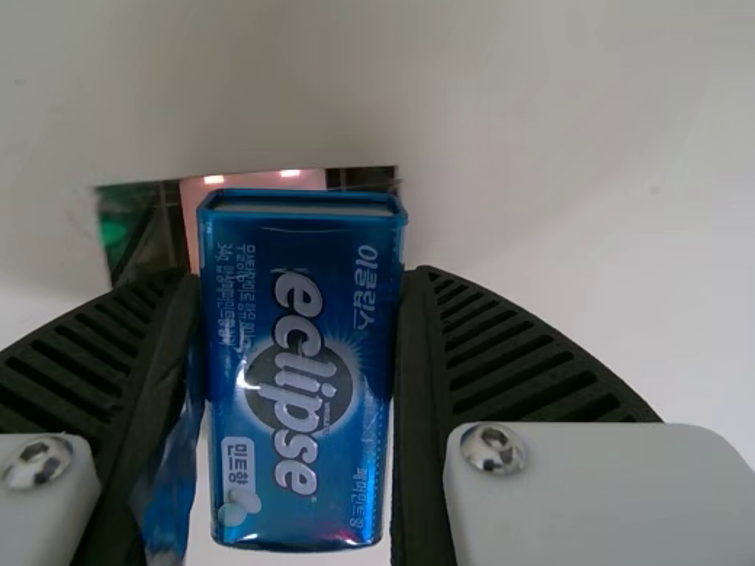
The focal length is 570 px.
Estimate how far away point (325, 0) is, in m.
0.119
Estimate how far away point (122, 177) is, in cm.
12.4
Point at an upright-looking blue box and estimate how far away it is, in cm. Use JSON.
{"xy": [299, 264], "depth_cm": 10.7}
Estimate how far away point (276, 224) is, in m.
0.105
